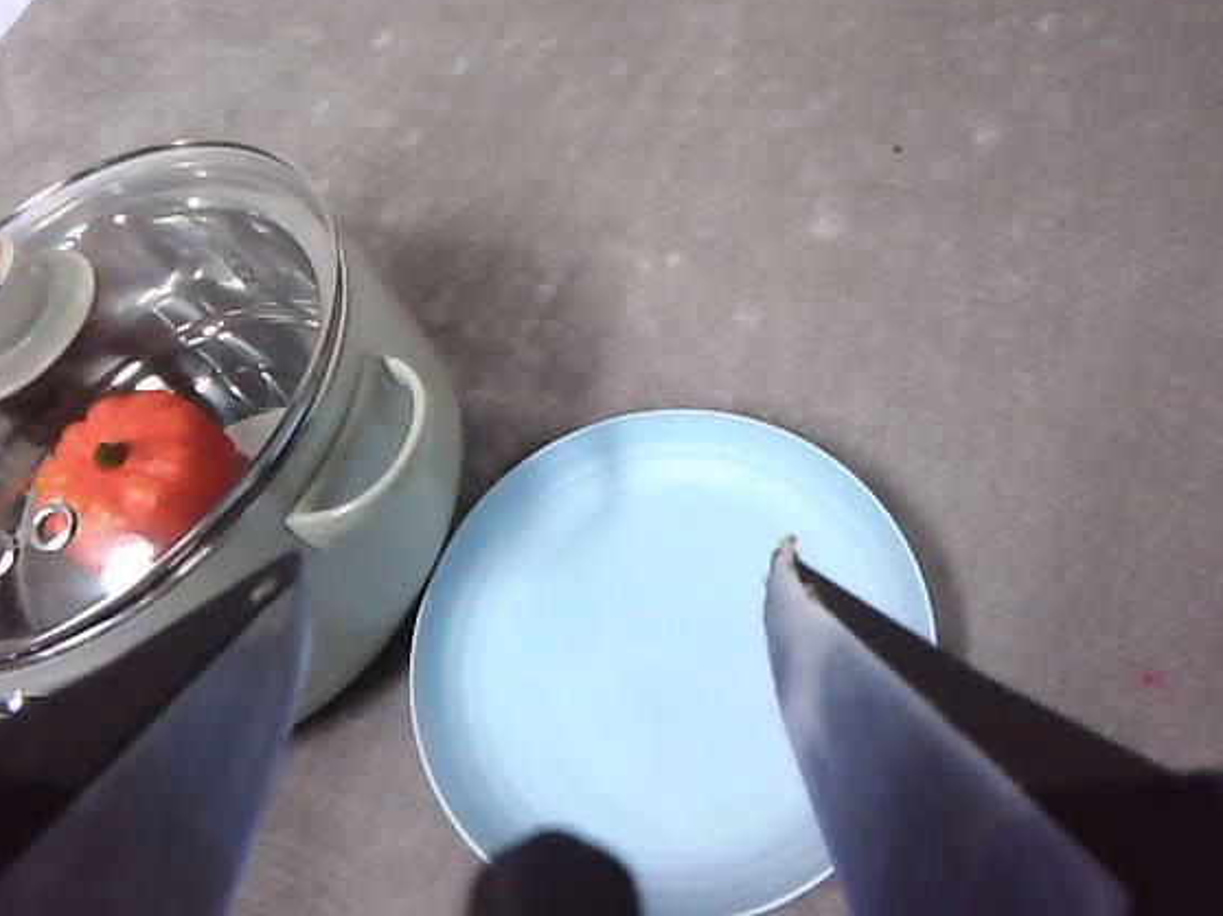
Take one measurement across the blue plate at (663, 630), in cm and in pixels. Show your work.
Physical span ≈ 17.4 cm
Opposite edges: (581, 835), (767, 424)
Span in the image = √((767 − 581)² + (835 − 424)²) = 451 px
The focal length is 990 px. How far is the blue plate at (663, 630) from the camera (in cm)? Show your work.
Depth = focal length × physical span ÷ span in the image = 990 × 17.4 ÷ 451 = 38.2 cm
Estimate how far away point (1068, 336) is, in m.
0.410
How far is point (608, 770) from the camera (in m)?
0.373
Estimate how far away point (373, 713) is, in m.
0.421
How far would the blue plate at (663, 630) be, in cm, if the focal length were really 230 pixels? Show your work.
Depth = focal length × physical span ÷ span in the image = 230 × 17.4 ÷ 451 = 8.9 cm
